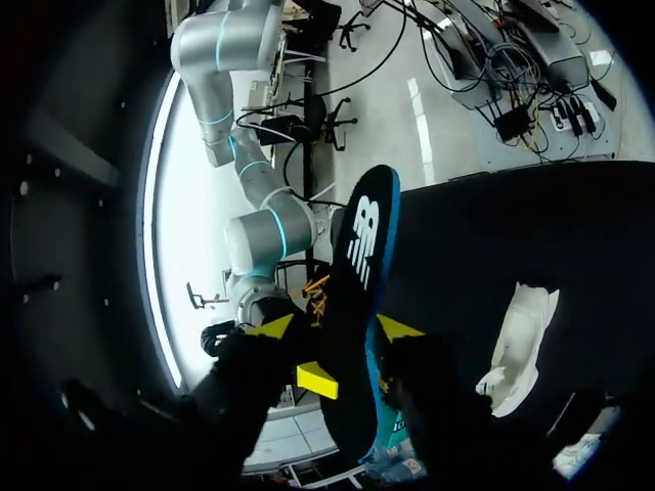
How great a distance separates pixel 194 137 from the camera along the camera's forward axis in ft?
8.040

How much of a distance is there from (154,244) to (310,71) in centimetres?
390.0

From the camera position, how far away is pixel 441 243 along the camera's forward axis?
450 millimetres

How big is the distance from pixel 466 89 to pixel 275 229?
3.194ft

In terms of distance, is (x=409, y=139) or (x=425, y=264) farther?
(x=409, y=139)

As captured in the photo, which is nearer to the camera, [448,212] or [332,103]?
[448,212]

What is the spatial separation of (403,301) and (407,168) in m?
1.237

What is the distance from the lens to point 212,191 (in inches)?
103.62

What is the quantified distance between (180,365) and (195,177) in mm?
2948

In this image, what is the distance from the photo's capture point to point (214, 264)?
8.801ft

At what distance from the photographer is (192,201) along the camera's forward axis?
2523 millimetres

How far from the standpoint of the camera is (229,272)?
8.544 feet

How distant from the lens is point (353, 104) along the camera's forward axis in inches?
81.24

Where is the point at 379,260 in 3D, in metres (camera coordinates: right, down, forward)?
(0.026, 0.011, 0.116)

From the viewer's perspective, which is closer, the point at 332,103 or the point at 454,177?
the point at 454,177

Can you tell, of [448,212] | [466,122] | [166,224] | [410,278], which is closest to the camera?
[448,212]

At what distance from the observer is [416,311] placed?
0.525 meters

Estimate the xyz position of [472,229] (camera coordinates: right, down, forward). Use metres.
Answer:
(0.285, -0.023, 0.372)

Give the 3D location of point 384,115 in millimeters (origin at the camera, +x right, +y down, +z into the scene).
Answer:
(464, -1119, 1649)

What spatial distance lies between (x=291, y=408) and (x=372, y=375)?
3.638 metres

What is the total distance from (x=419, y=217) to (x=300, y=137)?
2.066 m

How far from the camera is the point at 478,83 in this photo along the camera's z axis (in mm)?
569

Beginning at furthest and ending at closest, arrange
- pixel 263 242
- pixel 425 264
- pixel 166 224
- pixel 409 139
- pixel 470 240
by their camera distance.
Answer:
pixel 166 224
pixel 409 139
pixel 425 264
pixel 470 240
pixel 263 242
